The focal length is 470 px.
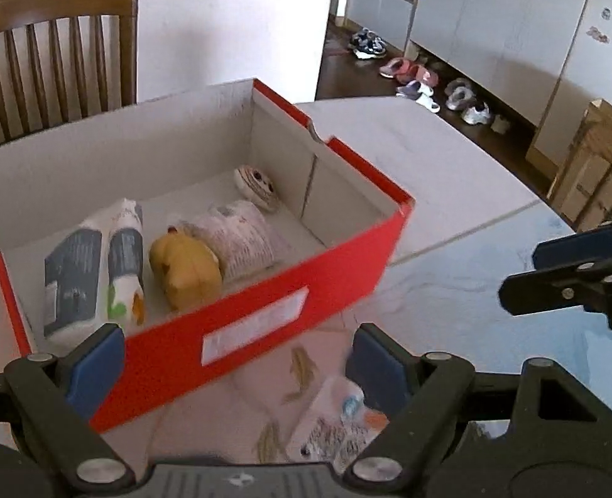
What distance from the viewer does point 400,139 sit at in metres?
0.612

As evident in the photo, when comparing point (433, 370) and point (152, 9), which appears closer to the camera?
point (433, 370)

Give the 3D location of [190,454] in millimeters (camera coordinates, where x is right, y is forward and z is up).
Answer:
(-74, 290, -140)

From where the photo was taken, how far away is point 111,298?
0.968ft

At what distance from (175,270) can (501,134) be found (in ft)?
7.612

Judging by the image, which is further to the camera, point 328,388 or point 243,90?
point 243,90

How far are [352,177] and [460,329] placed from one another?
0.168m

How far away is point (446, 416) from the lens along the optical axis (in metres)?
0.079

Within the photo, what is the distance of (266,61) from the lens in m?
1.301

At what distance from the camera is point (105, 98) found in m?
1.066

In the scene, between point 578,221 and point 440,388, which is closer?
point 440,388

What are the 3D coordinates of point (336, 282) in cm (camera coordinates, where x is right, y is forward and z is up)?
(2.2, 34.0, -2.4)

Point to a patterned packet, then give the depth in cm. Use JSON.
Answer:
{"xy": [333, 429], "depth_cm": 30.8}

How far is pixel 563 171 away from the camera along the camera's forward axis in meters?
0.886

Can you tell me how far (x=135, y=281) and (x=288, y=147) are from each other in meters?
0.202

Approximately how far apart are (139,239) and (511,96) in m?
2.267

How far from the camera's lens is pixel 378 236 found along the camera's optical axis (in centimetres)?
33.1

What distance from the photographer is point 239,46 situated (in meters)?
1.220
